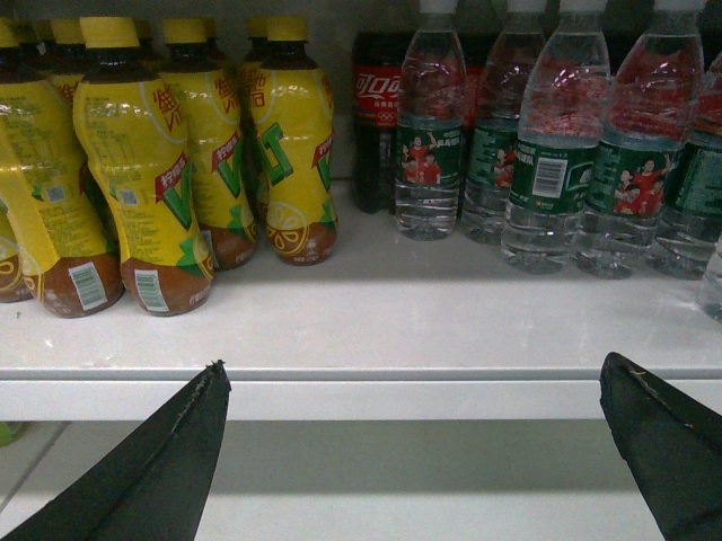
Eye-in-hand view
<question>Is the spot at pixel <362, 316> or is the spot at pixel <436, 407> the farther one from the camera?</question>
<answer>The spot at pixel <362, 316>.</answer>
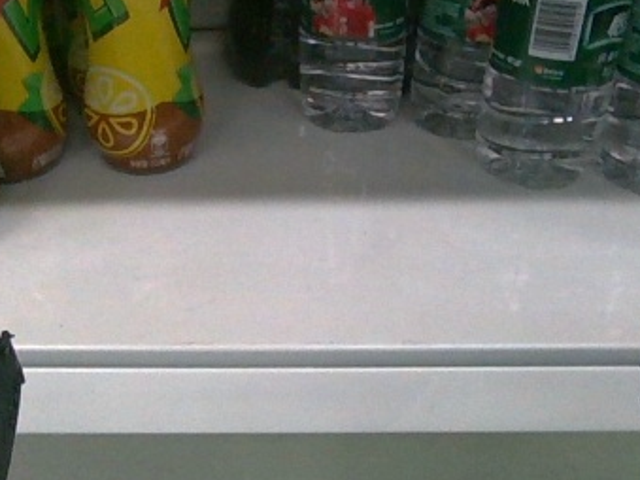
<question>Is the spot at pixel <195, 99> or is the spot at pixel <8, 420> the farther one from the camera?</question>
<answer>The spot at pixel <195, 99>.</answer>
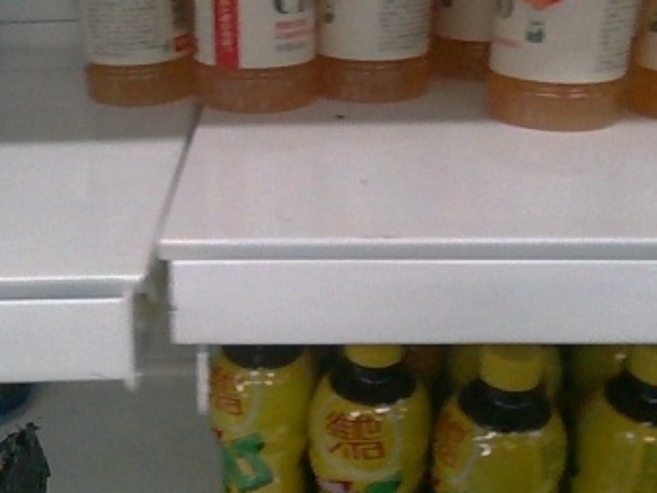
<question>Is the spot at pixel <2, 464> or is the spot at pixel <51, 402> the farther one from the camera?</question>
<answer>The spot at pixel <51, 402>.</answer>
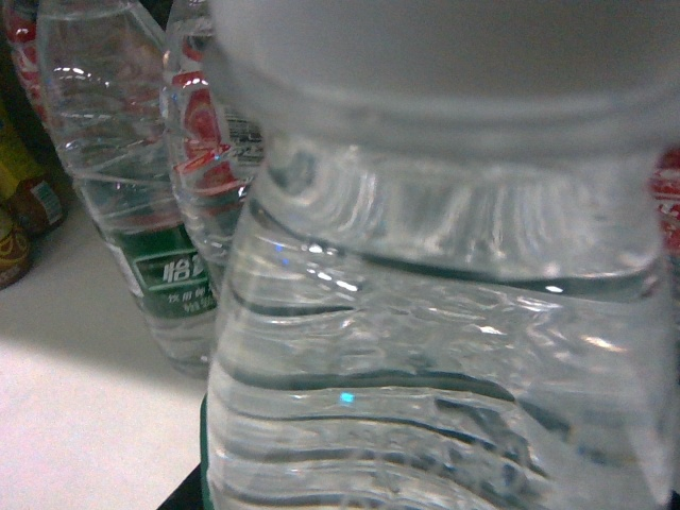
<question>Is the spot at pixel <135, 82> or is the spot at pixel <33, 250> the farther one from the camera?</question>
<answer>The spot at pixel <33, 250>.</answer>
